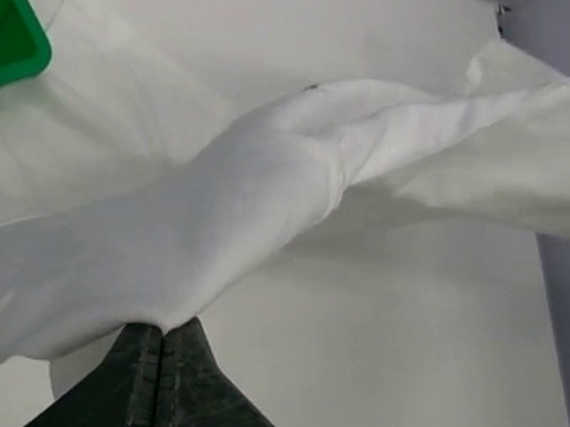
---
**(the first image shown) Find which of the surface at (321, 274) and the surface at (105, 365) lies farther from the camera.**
The surface at (321, 274)

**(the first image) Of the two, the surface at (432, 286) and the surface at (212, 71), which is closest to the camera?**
The surface at (212, 71)

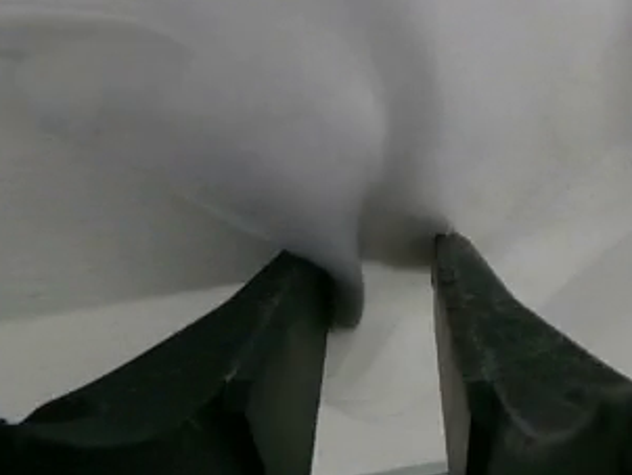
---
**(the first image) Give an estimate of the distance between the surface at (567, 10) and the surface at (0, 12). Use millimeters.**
Approximately 752 mm

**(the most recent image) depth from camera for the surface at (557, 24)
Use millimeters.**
Approximately 126 mm

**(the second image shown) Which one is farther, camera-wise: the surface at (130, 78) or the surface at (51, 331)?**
The surface at (51, 331)

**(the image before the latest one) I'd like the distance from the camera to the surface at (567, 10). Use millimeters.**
Approximately 929 mm

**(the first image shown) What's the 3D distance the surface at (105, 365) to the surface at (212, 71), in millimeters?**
Approximately 534 mm

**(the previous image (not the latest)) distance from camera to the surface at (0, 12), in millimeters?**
Approximately 448 mm

